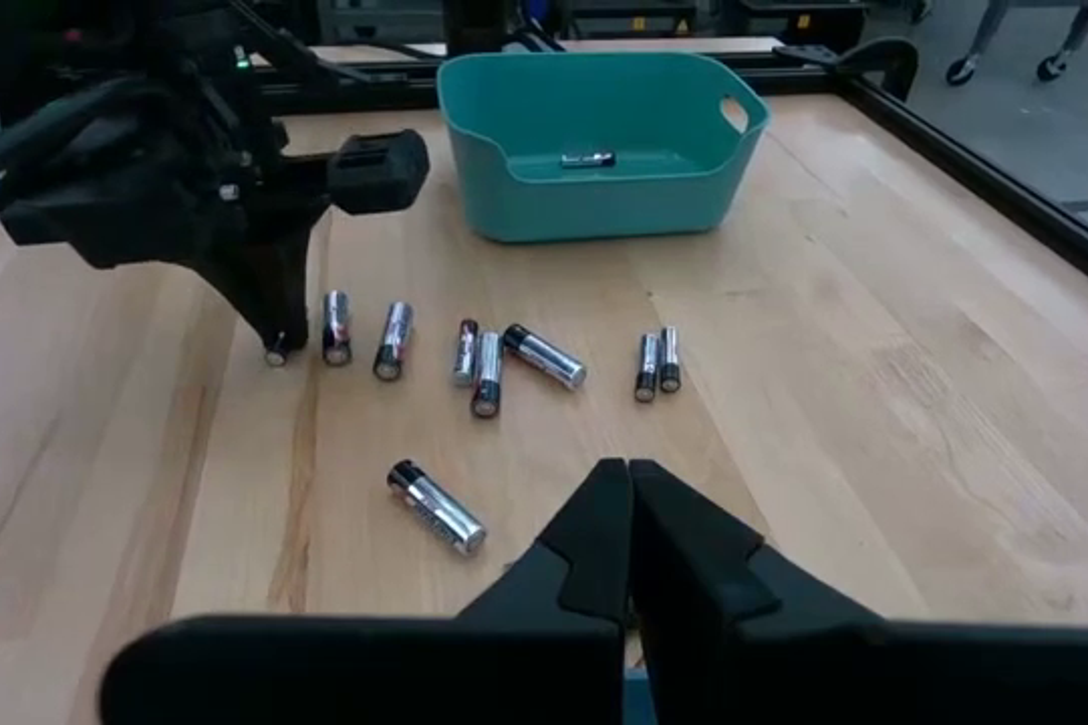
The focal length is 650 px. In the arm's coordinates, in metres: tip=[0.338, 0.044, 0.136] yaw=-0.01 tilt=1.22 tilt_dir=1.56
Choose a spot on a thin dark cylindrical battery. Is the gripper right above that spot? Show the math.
Thin dark cylindrical battery: pixel (551, 361)
Where the gripper would land: below the image
Gap right in the image ≈ -0.022 m
Gap up in the image ≈ 0.183 m
Image right, in the arm's axes = (cos(yaw), sin(yaw)) = (cos(-0.01), sin(-0.01)) = (1.000, -0.010)
Image up, in the arm's axes = (-sin(yaw), cos(yaw)) = (0.010, 1.000)
Move = gap right * image right + gap up * image up = -0.022 * (1.000, -0.010) + 0.183 * (0.010, 1.000) = (-0.020, 0.183) m
New position = tip + move = (0.338, 0.044) + (-0.020, 0.183) = (0.318, 0.227) m
Length of the move = sqrt((-0.020)^2 + 0.183^2) = 0.184 m
Lined up (within 0.02 m)? 0.184 >= 0.02, so no
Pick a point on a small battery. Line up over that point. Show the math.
Small battery: pixel (430, 502)
Where the gripper would land: below the image
Gap right in the image ≈ -0.069 m
Gap up in the image ≈ 0.094 m
Image right, in the arm's axes = (cos(yaw), sin(yaw)) = (cos(-0.01), sin(-0.01)) = (1.000, -0.010)
Image up, in the arm's axes = (-sin(yaw), cos(yaw)) = (0.010, 1.000)
Move = gap right * image right + gap up * image up = -0.069 * (1.000, -0.010) + 0.094 * (0.010, 1.000) = (-0.068, 0.095) m
New position = tip + move = (0.338, 0.044) + (-0.068, 0.095) = (0.270, 0.139) m
Length of the move = sqrt((-0.068)^2 + 0.095^2) = 0.117 m
Already lined up (within 0.02 m)? 0.117 >= 0.02, so no
